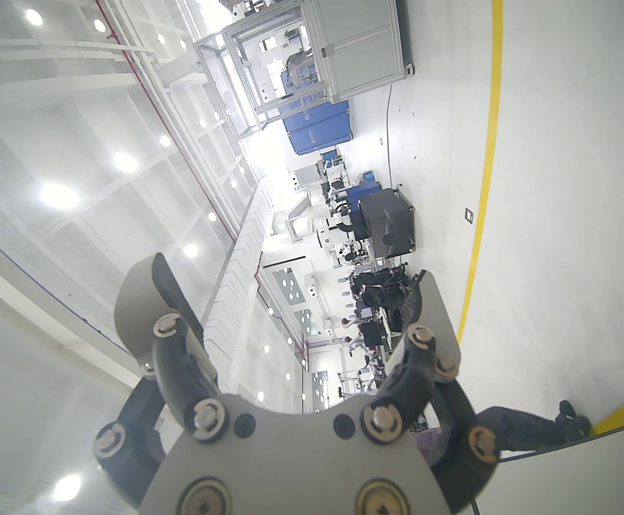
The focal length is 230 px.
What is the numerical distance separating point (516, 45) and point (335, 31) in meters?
1.43

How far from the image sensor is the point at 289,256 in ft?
22.44

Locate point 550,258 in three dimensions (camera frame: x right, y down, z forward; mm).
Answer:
(1088, -9, 941)

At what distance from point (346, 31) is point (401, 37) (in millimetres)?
444

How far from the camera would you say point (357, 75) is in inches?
75.19

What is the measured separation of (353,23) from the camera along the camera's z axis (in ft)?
5.56

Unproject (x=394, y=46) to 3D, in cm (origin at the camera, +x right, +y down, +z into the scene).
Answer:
(75.0, -169.6, 174.2)

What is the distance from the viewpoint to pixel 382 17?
1652 millimetres

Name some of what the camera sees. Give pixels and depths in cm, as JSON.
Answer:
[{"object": "white floor", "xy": [536, 195], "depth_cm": 93.8}, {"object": "grey enclosure", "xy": [356, 44], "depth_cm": 176.4}]

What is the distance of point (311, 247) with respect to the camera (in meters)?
6.70

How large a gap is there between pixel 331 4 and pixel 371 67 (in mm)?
538

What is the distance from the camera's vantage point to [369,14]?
1658mm

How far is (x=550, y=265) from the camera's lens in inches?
37.35

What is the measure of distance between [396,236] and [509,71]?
2.36 metres

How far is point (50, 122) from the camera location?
3.11 m
